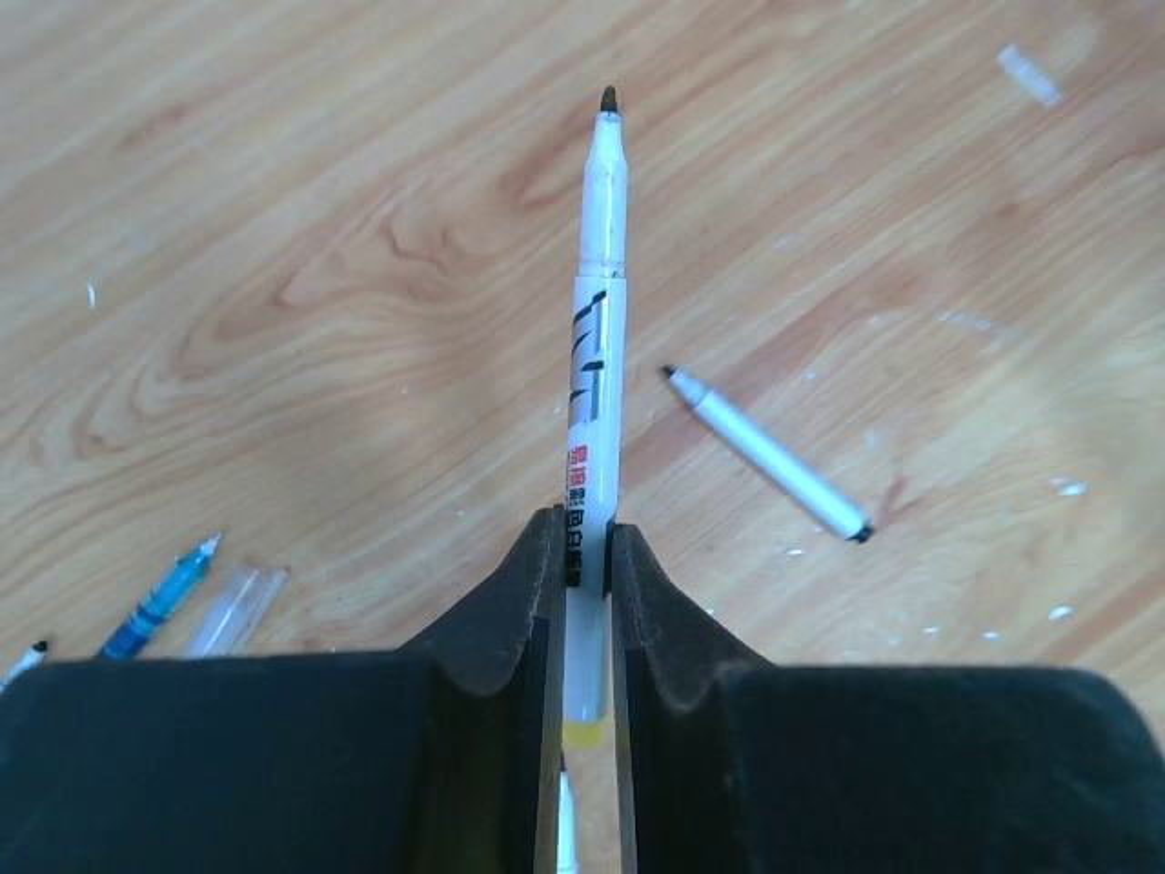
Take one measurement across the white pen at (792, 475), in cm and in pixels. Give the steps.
Real size ≈ 8.6 cm
Edge pixels: (663, 369), (868, 538)
Size in pixels = √((868 - 663)² + (538 - 369)²) = 266 px
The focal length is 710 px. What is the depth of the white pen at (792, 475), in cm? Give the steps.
Depth = focal length · real size / size in pixels = 710 · 8.6 / 266 = 23.0 cm
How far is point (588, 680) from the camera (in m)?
0.146
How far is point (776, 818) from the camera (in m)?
0.030
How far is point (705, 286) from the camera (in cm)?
23.6
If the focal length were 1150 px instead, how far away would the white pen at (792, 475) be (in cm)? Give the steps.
Depth = focal length · real size / size in pixels = 1150 · 8.6 / 266 = 37.2 cm
